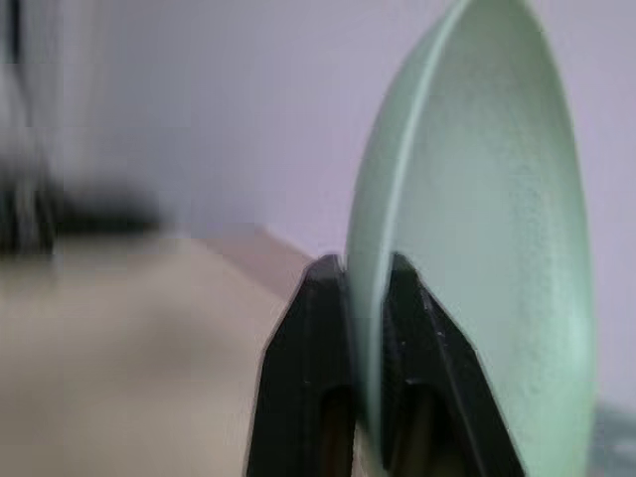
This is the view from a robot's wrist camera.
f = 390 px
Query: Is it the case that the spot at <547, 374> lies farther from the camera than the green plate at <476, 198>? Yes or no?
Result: yes
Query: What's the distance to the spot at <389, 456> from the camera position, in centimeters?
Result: 6.3 cm
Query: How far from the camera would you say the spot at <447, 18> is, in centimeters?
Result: 8.4 cm
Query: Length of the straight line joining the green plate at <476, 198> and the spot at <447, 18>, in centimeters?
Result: 7.6 cm
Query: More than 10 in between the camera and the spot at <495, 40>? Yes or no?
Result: no
